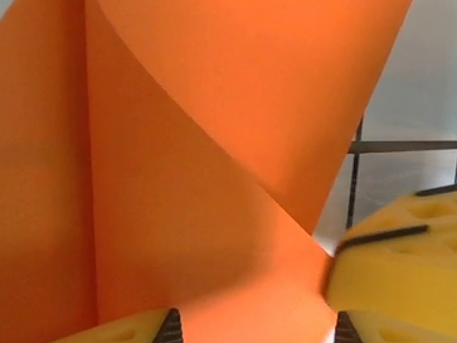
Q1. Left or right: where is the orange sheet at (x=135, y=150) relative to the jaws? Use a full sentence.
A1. Horizontally, the orange sheet is offset from the gripper to the left.

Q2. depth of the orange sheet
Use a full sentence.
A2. The z-distance from the camera to the orange sheet is 8.8 centimeters.

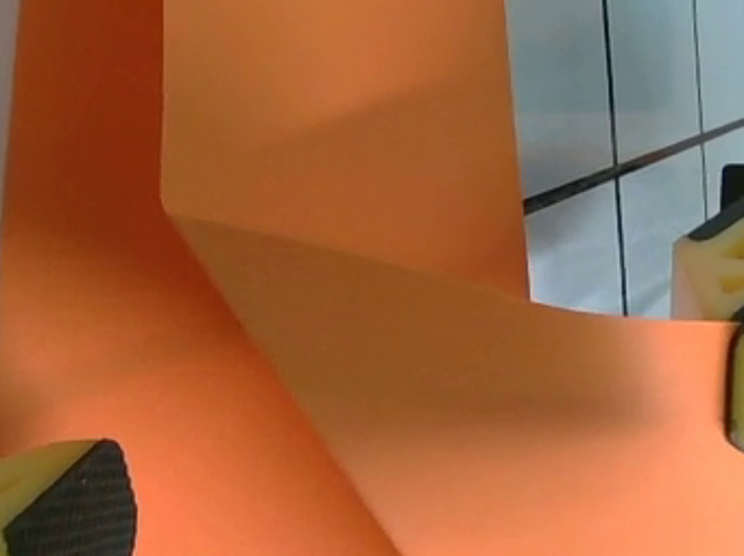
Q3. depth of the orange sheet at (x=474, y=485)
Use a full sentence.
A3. The z-distance from the camera to the orange sheet is 9.5 centimeters.

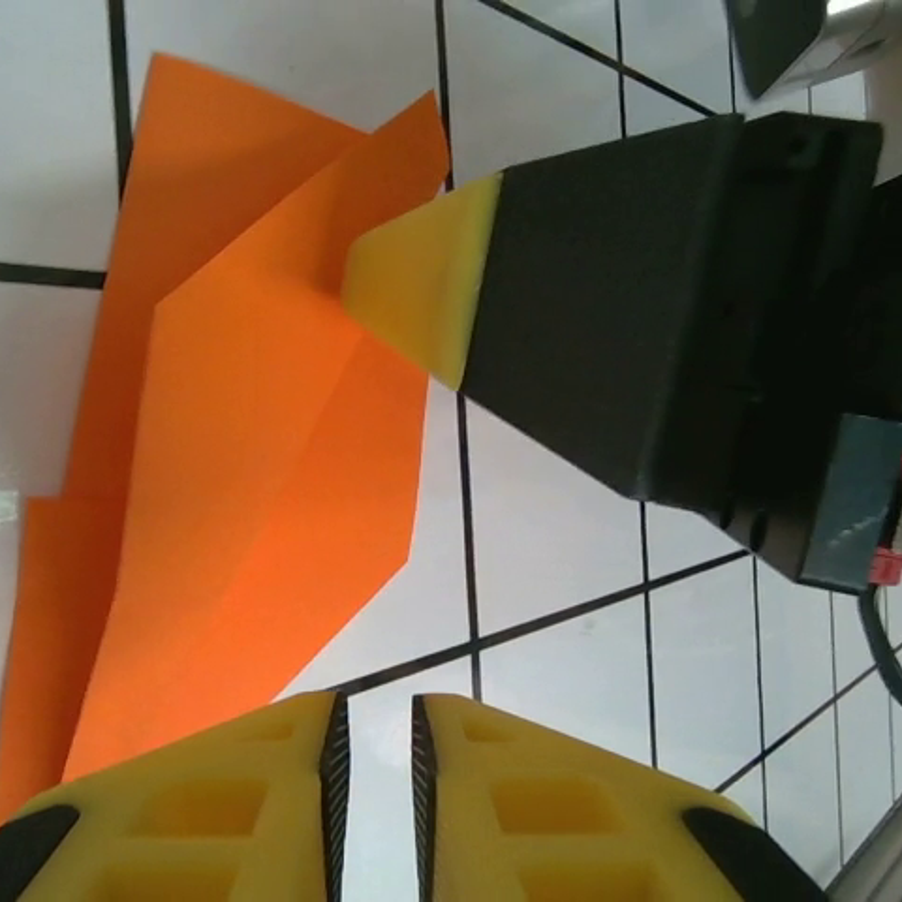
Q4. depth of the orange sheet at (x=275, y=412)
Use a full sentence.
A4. The z-distance from the camera to the orange sheet at (x=275, y=412) is 17.3 centimeters.

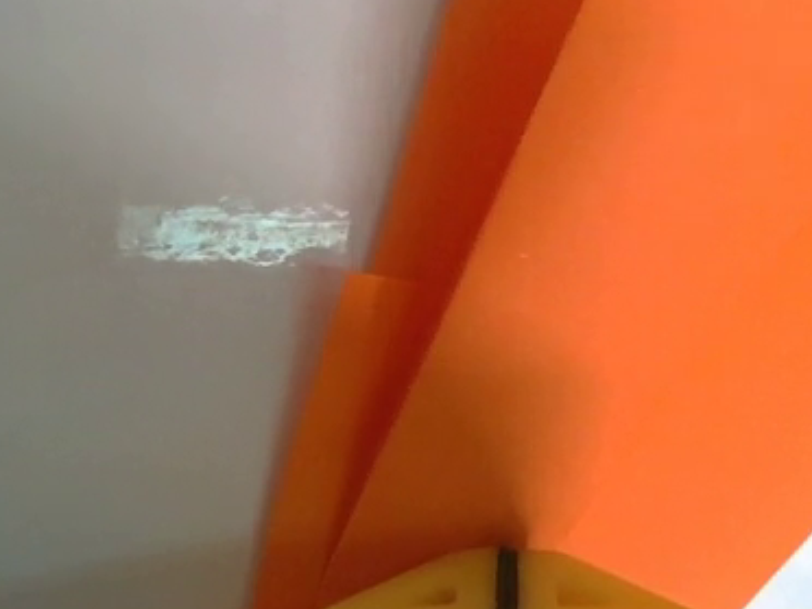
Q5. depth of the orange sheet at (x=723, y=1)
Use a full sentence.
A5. The z-distance from the camera to the orange sheet is 8.7 centimeters.

